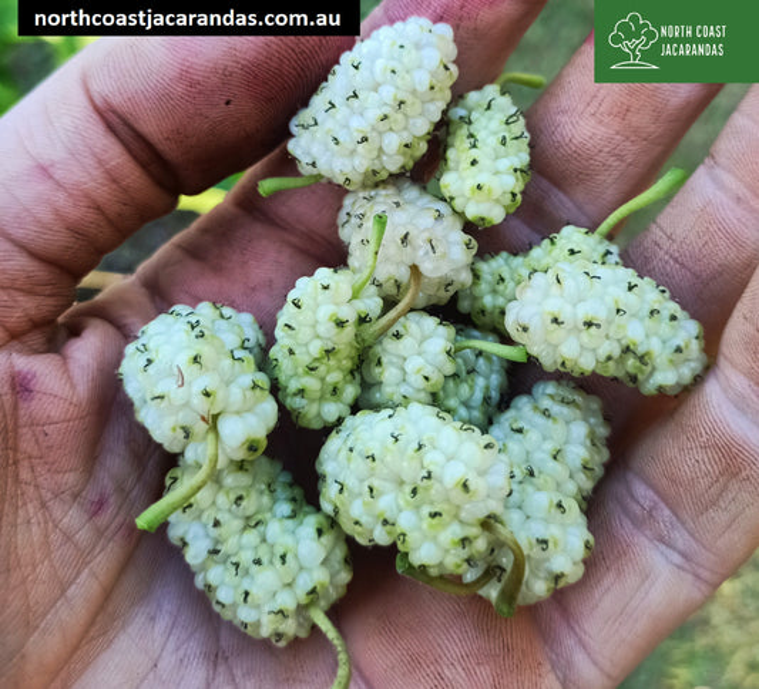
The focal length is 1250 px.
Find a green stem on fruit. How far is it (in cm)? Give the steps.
Location: (182, 488)
Endpoints: (145, 530), (218, 433)
Size in pixels = √((218 - 145)² + (530 - 433)²) = 121 px
Physical size ≈ 1.5 cm
Depth = focal length · physical size / size in pixels = 1250 · 1.5 / 121 = 15.5 cm
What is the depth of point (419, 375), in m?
0.161
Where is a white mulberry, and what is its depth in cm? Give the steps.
Location: (607, 326)
Endpoints: (510, 302), (705, 358)
Size in pixels = √((705 - 510)² + (358 - 302)²) = 203 px
Physical size ≈ 2.6 cm
Depth = focal length · physical size / size in pixels = 1250 · 2.6 / 203 = 16.0 cm
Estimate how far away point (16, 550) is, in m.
0.162
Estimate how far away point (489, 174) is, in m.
0.167
